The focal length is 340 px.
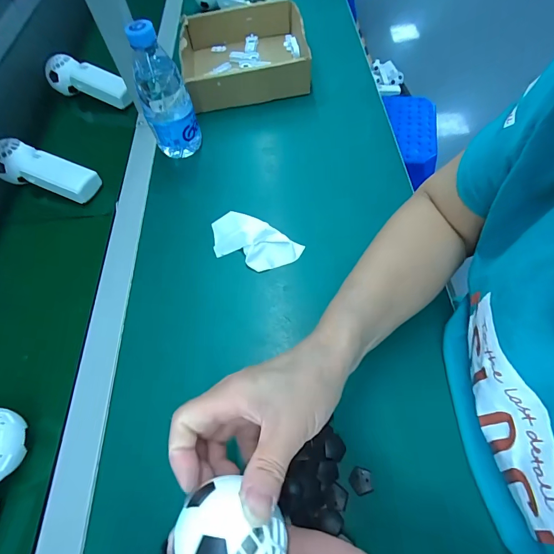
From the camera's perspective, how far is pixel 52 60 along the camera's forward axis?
56.0 centimetres

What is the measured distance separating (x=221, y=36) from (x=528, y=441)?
732 millimetres

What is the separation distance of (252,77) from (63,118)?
39.8 cm

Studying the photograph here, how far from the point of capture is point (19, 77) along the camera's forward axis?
1.896 feet

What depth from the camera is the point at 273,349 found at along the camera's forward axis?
1.118 ft

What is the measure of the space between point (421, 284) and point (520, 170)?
121 mm

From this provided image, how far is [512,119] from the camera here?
22.6cm

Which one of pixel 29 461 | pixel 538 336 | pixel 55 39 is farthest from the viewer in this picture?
pixel 55 39

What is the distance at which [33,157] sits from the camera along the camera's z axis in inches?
18.06

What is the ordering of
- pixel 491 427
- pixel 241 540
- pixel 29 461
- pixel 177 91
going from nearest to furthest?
pixel 241 540, pixel 491 427, pixel 29 461, pixel 177 91

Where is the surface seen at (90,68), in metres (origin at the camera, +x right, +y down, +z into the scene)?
(-0.328, -0.366, 0.567)

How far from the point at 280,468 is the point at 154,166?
426 millimetres

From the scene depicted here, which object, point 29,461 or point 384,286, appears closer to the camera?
point 384,286

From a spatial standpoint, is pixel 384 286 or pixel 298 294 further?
pixel 298 294

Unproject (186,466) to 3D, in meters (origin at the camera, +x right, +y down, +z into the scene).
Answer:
(-0.057, 0.117, 0.207)

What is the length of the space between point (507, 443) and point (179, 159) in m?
0.480

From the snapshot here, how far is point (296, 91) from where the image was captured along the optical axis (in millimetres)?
527

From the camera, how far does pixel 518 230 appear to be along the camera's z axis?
0.234 metres

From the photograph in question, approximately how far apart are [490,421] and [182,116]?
449 mm

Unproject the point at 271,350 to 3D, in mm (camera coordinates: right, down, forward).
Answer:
(-7, 74, 341)

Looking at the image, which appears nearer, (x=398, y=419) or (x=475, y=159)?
(x=475, y=159)

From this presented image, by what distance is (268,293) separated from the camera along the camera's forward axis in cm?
37.1

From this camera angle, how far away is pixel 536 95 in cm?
21.4
